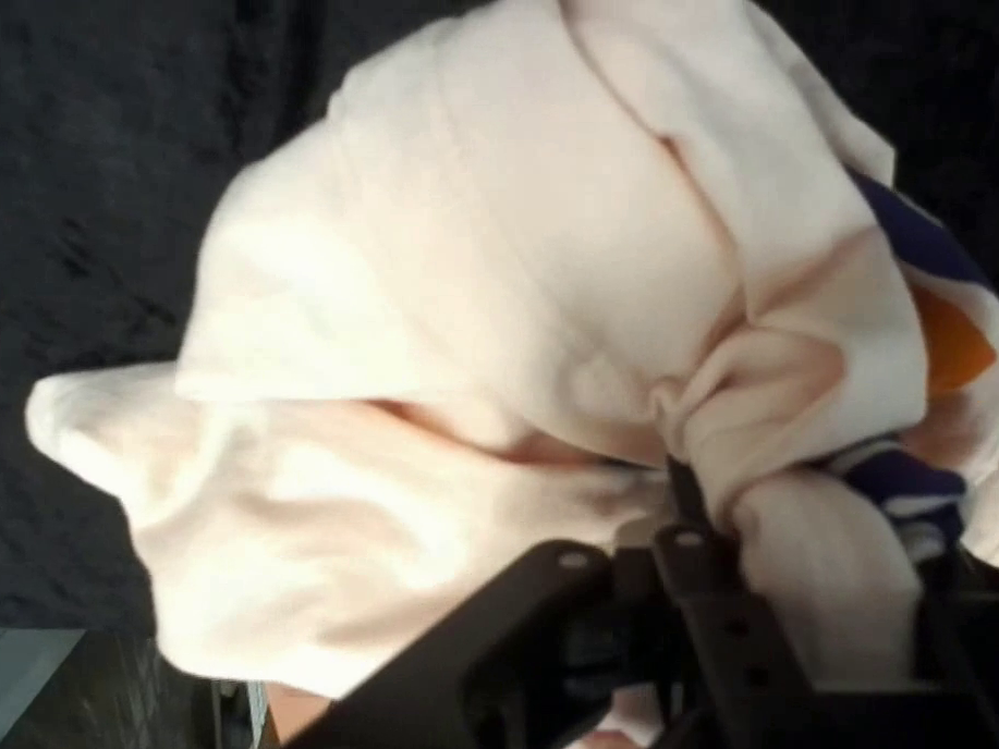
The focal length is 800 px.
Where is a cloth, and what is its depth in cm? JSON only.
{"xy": [555, 268], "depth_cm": 13.1}
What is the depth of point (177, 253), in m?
0.180
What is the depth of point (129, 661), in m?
1.169
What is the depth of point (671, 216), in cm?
12.5
